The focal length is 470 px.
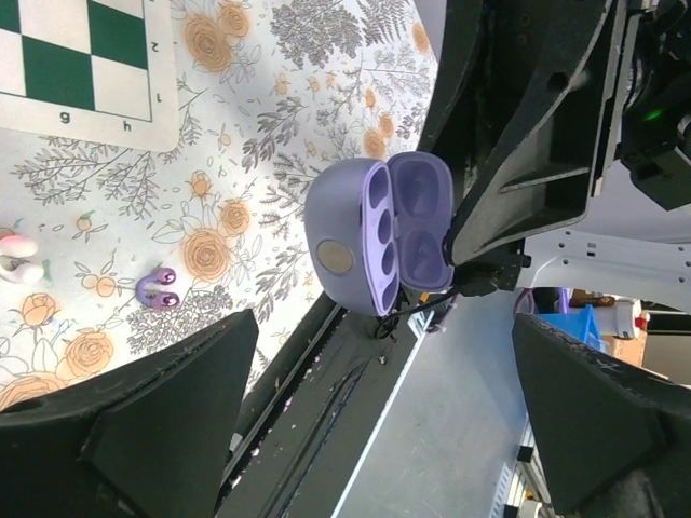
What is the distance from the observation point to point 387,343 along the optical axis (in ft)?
1.745

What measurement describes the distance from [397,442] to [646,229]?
0.540 m

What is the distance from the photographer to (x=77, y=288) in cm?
30.3

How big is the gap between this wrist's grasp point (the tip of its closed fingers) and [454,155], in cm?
9.8

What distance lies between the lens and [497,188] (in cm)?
17.8

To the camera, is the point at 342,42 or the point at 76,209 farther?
the point at 342,42

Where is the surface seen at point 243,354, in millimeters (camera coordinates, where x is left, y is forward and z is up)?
(30, 141, -28)

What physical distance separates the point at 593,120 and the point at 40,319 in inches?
12.33

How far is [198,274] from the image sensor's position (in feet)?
1.199

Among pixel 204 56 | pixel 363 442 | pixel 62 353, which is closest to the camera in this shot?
pixel 62 353

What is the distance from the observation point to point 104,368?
1.018ft

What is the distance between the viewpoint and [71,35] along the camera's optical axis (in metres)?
0.311

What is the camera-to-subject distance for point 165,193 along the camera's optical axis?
0.351 m

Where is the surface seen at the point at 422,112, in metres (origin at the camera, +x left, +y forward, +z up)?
(-0.108, 0.640, 0.203)

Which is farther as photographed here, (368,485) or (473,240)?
(368,485)

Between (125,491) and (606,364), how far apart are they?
95mm

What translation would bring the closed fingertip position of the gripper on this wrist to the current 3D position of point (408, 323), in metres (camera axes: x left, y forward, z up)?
(-0.067, 0.419, -0.059)

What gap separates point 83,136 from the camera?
1.025 ft

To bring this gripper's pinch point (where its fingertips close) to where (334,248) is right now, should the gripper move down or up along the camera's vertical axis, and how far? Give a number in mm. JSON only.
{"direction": "up", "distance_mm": 24}

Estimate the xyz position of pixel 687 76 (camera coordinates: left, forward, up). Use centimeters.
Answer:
(-18.4, 23.3, 9.9)

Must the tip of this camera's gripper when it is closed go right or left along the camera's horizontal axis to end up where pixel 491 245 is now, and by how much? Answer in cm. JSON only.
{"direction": "right", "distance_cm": 4.9}

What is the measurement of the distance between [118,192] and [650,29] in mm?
334

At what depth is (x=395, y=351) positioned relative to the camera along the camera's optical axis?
54.5cm

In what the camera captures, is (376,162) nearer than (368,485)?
Yes

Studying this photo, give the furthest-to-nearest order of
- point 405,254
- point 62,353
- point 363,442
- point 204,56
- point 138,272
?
point 363,442 → point 204,56 → point 138,272 → point 62,353 → point 405,254

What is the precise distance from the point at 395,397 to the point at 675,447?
1.631ft
